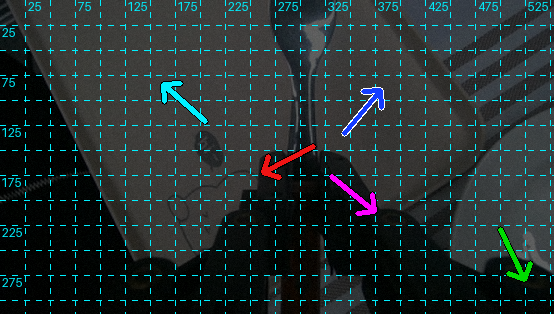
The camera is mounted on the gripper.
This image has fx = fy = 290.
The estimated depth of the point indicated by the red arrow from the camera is 8.9 centimeters.
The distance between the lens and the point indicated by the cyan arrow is 23.5 centimeters.
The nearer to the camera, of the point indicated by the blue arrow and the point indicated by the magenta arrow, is the point indicated by the magenta arrow.
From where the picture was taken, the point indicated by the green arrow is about 5.4 centimeters away.
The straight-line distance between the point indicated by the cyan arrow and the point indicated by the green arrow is 24.3 centimeters.
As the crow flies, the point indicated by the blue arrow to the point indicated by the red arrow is 16.7 centimeters.
